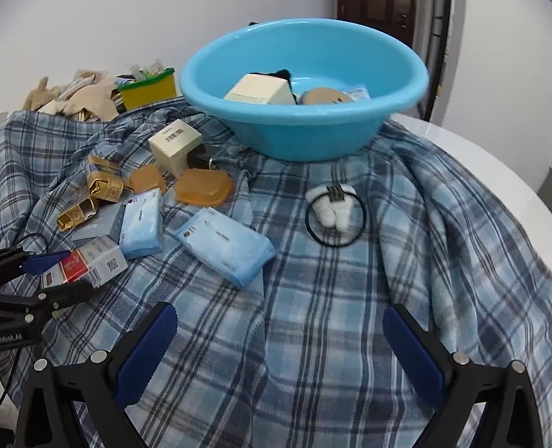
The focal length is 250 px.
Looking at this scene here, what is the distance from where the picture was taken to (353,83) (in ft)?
1.121

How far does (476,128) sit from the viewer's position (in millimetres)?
1040

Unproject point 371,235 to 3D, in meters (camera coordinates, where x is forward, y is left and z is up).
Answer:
(0.212, -0.087, -0.010)

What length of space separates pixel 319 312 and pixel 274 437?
0.096 meters

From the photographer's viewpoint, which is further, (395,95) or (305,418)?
(395,95)

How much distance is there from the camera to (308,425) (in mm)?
113

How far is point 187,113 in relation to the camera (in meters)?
0.414

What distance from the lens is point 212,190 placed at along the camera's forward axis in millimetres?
243

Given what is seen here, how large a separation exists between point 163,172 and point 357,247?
255 millimetres

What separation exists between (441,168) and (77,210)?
411 millimetres

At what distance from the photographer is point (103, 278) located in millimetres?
168

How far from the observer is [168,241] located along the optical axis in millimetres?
220

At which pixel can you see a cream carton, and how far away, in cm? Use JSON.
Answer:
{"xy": [260, 90], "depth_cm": 22.6}

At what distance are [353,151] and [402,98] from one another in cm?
10.4

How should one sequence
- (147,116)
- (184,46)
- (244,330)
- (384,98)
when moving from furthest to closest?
(184,46) > (147,116) > (384,98) > (244,330)

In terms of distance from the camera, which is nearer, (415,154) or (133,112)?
(415,154)

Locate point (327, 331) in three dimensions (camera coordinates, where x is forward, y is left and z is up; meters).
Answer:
(0.161, -0.037, -0.077)

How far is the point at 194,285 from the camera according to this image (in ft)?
0.626
